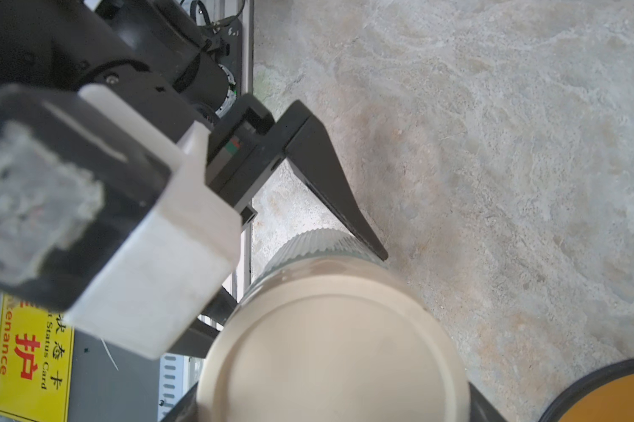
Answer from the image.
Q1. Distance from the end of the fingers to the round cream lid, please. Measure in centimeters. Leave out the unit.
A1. 1.9

